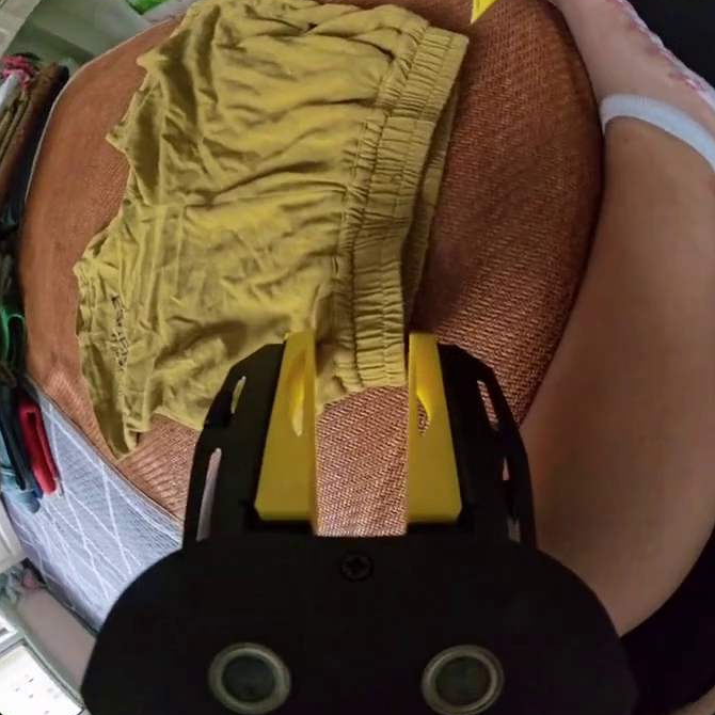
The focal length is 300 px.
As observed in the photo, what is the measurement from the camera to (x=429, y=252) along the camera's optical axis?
0.970 feet

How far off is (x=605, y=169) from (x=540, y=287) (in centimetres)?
16.8

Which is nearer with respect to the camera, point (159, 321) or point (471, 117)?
point (471, 117)

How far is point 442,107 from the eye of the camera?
0.240m

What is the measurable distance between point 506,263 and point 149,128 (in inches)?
22.73

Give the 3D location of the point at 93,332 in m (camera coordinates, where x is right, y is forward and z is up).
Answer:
(-0.548, 0.480, 0.042)

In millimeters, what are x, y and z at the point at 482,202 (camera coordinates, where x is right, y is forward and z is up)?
(131, 270, 159)

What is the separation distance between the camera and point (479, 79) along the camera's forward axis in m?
0.235

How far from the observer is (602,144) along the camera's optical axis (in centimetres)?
21.9

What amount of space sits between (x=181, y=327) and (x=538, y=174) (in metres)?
0.503

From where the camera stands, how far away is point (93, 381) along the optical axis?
0.483 m

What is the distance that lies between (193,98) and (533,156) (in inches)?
19.41

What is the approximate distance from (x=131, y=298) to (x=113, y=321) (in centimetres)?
8.5

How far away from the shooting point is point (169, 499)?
1.640 feet

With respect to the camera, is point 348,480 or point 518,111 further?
point 348,480

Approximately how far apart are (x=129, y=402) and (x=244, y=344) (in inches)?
12.72

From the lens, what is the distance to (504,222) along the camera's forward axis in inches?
10.63

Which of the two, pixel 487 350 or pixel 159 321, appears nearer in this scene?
pixel 487 350

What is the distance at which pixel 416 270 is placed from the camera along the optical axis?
0.952ft

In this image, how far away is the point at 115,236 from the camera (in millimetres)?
415

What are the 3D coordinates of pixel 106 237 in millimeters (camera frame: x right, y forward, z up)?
(-482, 425, 219)
